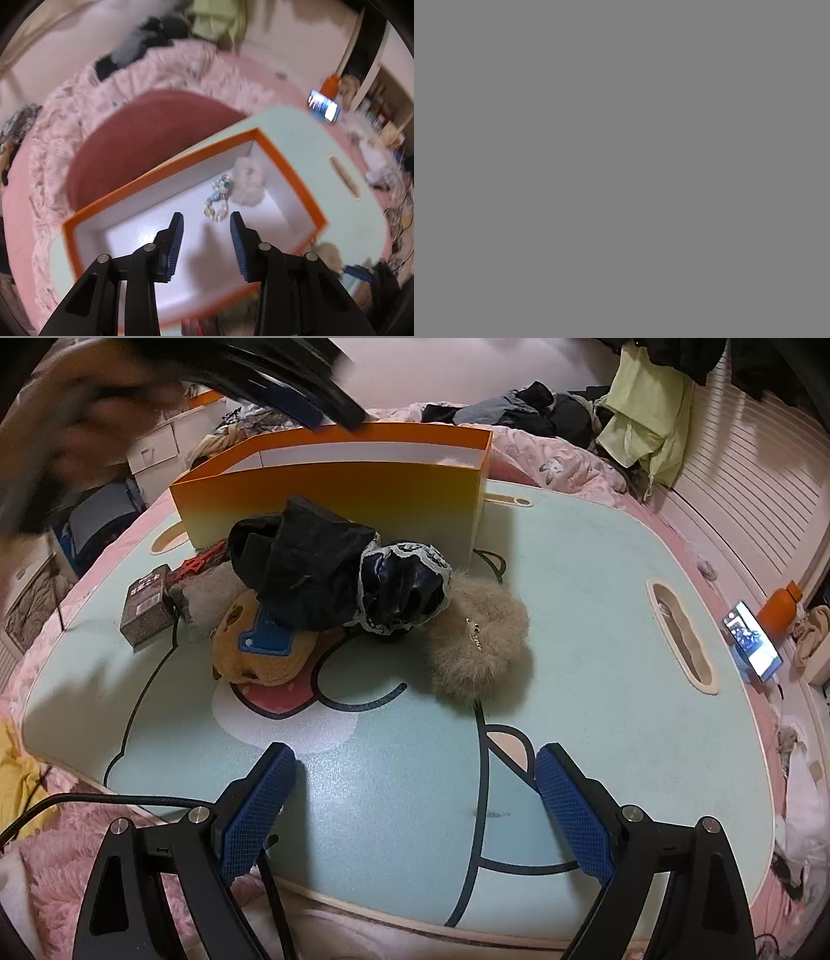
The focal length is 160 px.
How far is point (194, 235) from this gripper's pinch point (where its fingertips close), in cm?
5.6

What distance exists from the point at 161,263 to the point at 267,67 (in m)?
0.929

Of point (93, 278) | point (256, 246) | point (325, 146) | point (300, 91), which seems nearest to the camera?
point (93, 278)

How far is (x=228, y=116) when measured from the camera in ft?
0.845

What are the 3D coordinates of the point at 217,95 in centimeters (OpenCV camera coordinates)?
(3.3, -25.2, 44.9)

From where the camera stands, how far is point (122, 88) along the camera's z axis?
0.411 metres

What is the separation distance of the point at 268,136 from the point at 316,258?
0.701ft

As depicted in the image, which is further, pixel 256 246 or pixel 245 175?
pixel 245 175

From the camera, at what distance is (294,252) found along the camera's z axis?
0.348 feet

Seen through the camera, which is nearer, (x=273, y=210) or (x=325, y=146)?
(x=273, y=210)

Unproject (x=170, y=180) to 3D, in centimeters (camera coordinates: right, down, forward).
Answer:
(-3.8, 0.5, 16.2)

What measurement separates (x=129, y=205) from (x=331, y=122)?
0.741m

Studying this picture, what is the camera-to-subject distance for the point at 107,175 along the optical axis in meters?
0.189

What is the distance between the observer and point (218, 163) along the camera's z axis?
184 mm

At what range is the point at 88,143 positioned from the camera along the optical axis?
209 mm

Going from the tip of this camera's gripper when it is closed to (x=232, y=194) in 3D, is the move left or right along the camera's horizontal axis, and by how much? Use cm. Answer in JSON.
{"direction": "right", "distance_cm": 3.1}

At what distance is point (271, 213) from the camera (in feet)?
0.597

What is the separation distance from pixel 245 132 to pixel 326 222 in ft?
0.401

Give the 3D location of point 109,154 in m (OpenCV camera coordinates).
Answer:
(-0.139, -0.031, 0.196)

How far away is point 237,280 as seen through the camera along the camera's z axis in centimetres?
15.0

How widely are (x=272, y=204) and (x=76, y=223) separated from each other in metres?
0.231

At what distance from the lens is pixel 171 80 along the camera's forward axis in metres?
0.441

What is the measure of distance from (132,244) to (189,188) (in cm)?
10.2

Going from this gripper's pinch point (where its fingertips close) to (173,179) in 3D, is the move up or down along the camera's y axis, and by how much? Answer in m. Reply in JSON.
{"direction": "up", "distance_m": 0.031}

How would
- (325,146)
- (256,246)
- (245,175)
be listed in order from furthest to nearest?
(325,146) > (245,175) > (256,246)

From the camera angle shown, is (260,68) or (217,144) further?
(260,68)

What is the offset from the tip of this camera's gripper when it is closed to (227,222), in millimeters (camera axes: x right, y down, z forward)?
(24, 19, 50)
